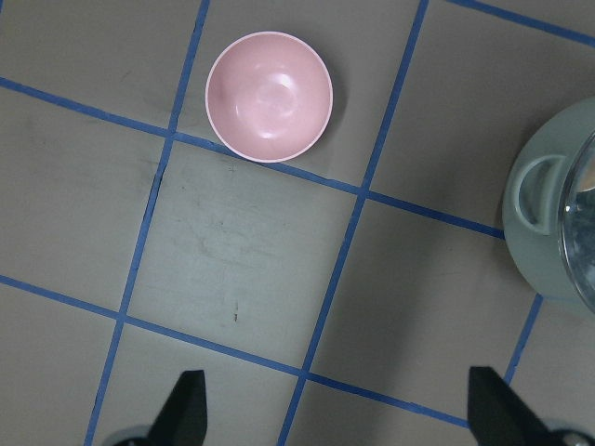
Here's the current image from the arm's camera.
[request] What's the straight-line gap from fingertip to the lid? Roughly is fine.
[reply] 13 in
